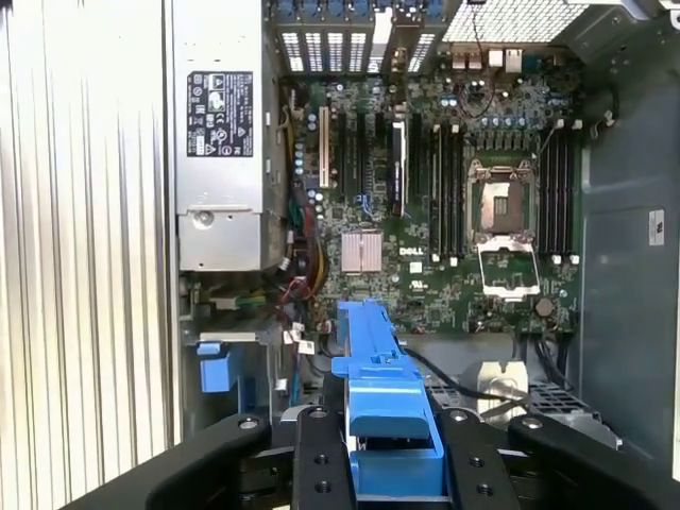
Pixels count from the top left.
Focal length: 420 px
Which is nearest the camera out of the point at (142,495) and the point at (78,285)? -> That's the point at (142,495).
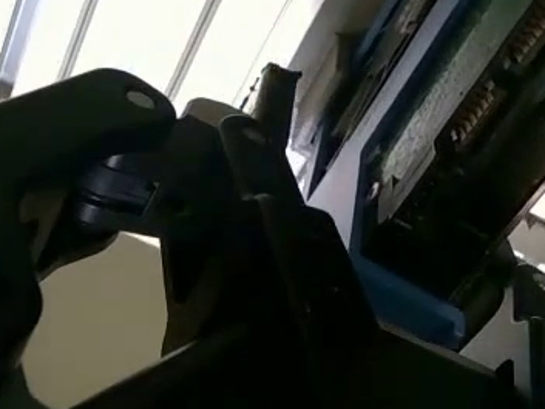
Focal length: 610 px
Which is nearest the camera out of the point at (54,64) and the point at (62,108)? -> That's the point at (62,108).
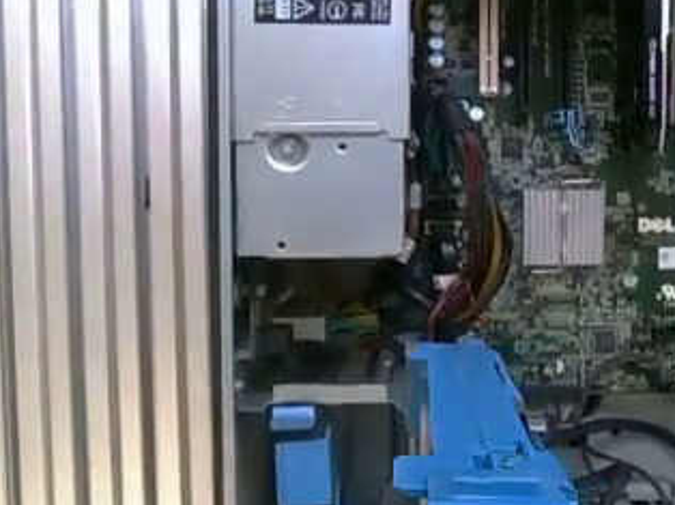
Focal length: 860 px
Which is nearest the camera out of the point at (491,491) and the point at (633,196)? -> That's the point at (491,491).
